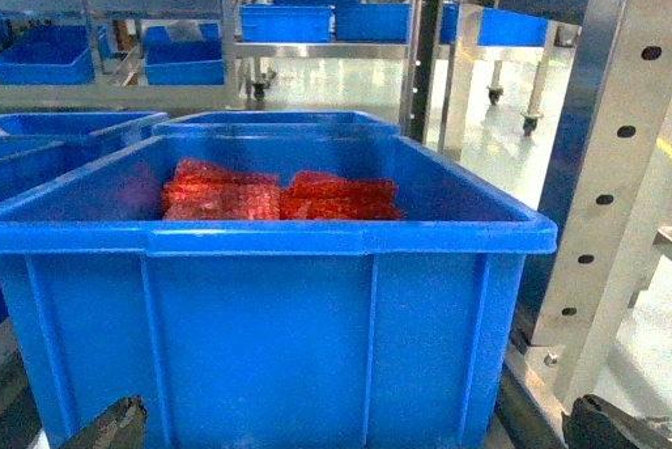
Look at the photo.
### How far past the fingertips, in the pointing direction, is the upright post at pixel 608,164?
29.1 cm ahead.

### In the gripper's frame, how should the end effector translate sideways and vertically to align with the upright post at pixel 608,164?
The gripper should go 20.0 cm right and 3.5 cm down.

